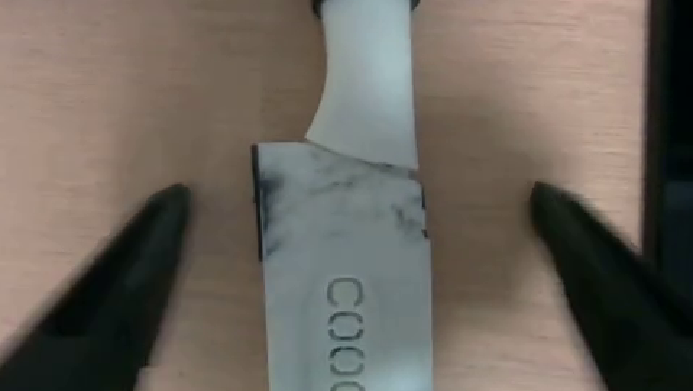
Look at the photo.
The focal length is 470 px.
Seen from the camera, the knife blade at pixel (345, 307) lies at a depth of 12.4cm.
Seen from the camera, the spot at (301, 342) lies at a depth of 12.4cm.
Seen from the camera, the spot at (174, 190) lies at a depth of 11.8cm.
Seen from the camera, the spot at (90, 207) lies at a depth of 13.7cm.
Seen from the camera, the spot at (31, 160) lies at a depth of 13.7cm.
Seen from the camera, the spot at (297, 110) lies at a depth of 14.0cm.
